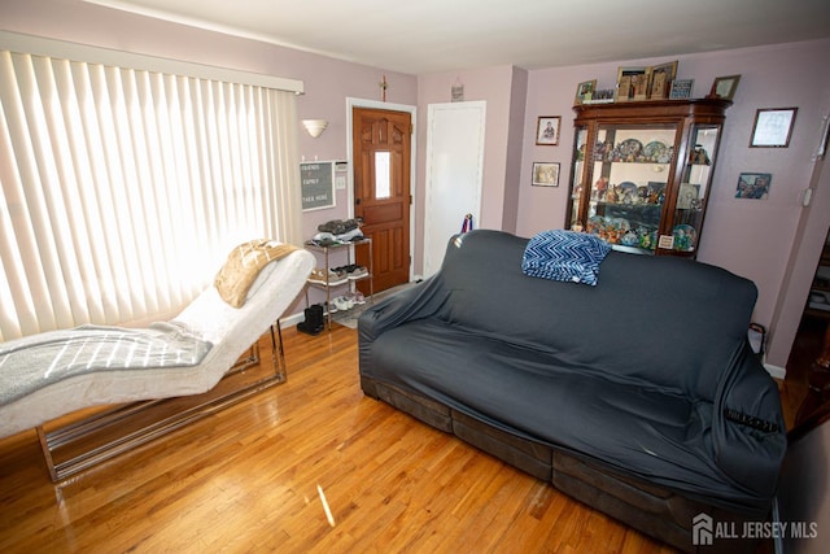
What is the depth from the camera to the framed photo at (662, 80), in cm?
337.9
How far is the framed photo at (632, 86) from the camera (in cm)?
347.9
